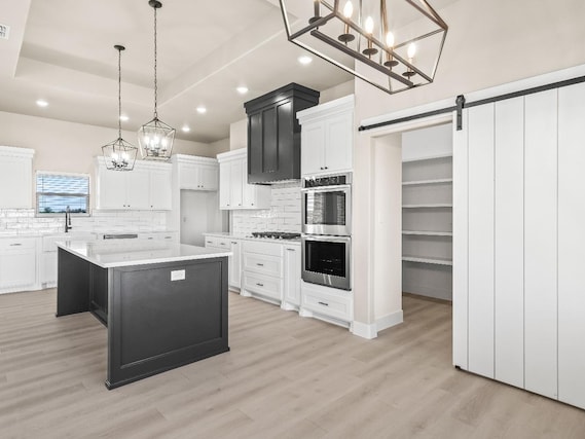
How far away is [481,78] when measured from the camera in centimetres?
288

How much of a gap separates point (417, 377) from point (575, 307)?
1167 mm

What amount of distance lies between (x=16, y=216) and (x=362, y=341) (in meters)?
6.04

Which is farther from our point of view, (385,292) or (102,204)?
(102,204)

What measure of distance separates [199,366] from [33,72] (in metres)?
4.46

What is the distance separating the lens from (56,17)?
146 inches

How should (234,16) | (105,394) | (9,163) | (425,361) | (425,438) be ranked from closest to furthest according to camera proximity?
(425,438) → (105,394) → (425,361) → (234,16) → (9,163)

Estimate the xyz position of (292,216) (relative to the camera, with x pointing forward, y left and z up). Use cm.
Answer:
(569, 0, 5)

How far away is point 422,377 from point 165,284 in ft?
7.11

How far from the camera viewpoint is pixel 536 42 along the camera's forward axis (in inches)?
103

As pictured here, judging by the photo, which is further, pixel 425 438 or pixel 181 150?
pixel 181 150

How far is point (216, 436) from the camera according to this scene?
80.1 inches

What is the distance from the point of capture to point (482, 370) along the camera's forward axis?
285 centimetres

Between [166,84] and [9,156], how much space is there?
9.14ft

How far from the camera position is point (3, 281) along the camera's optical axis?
5.49m

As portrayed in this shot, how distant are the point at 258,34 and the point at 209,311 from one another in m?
2.86

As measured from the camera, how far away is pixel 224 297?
327cm

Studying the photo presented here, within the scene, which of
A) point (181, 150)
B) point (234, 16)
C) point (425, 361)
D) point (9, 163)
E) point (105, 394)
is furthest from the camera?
point (181, 150)

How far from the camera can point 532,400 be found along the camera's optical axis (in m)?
2.52

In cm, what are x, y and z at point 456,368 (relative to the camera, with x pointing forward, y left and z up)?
(299, -134, -122)

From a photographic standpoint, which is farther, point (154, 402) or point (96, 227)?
point (96, 227)

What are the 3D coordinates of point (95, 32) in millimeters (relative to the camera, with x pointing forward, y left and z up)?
(3999, 2240, 2122)

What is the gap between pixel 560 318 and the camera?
2.48 metres
